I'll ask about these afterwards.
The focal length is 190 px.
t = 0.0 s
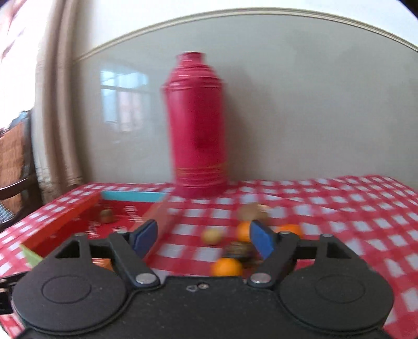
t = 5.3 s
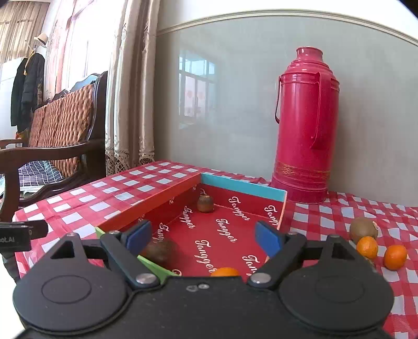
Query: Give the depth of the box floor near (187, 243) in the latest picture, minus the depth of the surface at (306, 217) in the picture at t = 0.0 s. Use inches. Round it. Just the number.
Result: -3
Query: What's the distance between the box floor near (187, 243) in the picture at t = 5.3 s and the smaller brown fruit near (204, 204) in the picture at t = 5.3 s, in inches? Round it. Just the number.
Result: 4
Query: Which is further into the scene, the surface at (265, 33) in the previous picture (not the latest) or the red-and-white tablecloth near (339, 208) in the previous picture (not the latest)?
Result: surface at (265, 33) in the previous picture (not the latest)
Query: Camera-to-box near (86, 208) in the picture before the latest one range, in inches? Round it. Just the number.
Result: 13
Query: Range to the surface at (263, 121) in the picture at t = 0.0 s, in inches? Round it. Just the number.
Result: 20
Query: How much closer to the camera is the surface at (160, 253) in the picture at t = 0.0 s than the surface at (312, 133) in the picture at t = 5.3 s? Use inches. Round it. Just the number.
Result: 3
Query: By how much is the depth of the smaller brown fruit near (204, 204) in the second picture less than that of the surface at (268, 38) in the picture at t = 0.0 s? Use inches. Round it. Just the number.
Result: 4
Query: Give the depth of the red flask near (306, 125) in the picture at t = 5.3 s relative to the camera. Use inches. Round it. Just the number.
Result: 14
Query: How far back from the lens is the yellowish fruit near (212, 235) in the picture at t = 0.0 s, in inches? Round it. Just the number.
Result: 11
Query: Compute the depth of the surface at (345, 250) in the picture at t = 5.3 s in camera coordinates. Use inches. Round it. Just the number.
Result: 3
